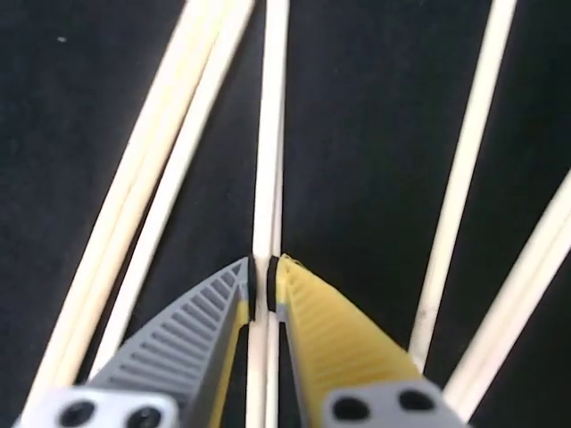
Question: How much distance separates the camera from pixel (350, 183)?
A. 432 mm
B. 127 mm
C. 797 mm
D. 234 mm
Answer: B.

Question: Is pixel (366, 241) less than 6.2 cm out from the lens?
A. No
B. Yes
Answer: A.

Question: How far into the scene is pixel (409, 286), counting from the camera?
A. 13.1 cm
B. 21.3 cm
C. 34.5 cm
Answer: A.

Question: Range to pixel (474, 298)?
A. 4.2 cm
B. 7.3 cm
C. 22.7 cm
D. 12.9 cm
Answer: D.

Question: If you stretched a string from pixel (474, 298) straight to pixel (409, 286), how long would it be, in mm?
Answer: 20 mm

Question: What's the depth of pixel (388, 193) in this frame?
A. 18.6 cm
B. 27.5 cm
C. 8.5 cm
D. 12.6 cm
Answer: D.

